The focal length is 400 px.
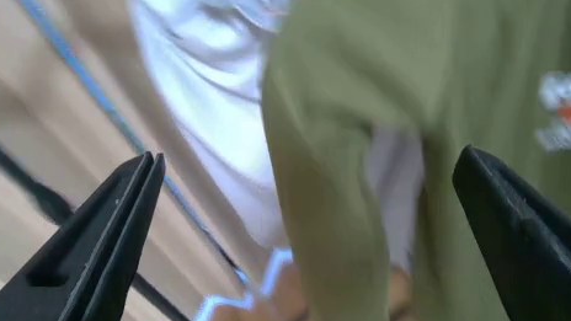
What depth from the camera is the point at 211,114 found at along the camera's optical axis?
0.687 meters

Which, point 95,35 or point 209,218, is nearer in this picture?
point 95,35

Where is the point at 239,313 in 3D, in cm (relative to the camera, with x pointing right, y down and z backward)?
(-14.0, 45.7, -117.5)

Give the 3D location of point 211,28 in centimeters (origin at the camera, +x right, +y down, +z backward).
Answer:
(-10.2, -18.0, -55.3)

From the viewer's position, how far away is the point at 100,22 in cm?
62.0

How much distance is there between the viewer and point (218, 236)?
1039mm

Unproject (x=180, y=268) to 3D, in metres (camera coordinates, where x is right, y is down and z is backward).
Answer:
(-0.271, 0.277, -1.007)

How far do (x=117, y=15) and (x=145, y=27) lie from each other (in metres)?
0.063

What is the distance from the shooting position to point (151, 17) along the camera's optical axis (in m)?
0.601

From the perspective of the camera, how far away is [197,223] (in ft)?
3.154

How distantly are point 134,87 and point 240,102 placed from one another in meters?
0.207

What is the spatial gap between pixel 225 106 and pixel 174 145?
0.213 meters

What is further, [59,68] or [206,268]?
[206,268]

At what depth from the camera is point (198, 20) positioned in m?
0.556

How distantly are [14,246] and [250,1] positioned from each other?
0.638 meters

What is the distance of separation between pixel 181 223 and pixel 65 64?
0.438 meters

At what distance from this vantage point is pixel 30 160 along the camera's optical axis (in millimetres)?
672

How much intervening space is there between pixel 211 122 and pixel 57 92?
242mm

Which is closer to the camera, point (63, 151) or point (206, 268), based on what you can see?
point (63, 151)

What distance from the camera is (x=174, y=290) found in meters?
1.044

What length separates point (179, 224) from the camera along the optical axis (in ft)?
3.033
